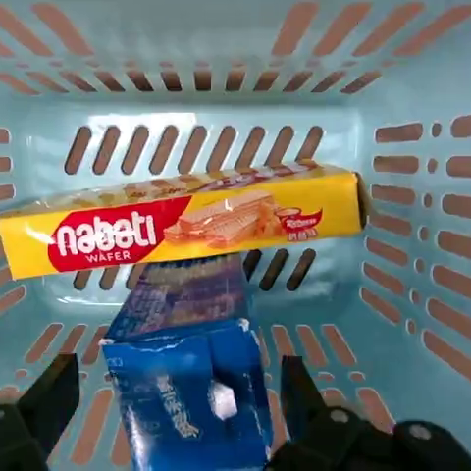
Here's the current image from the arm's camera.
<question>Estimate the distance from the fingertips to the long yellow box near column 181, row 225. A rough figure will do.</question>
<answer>0.08 meters from the fingertips.</answer>
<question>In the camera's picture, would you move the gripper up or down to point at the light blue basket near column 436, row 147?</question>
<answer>Up, in the image.</answer>
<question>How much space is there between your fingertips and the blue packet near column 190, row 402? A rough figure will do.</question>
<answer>About 0.02 meters.</answer>
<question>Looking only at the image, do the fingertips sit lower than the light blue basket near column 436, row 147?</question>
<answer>Yes.</answer>
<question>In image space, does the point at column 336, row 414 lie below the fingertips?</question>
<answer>Yes.</answer>
